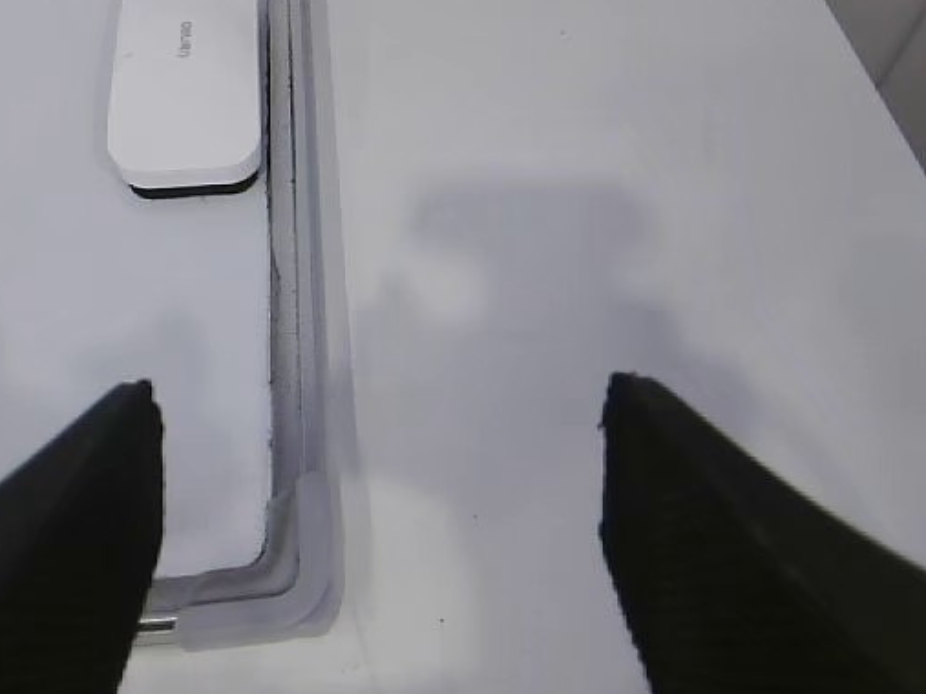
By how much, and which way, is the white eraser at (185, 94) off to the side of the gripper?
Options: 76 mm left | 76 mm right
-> 76 mm left
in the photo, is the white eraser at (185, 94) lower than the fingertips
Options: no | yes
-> no
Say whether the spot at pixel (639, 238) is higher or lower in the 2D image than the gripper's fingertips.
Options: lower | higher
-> higher
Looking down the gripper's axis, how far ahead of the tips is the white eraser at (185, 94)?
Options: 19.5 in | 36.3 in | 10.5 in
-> 10.5 in
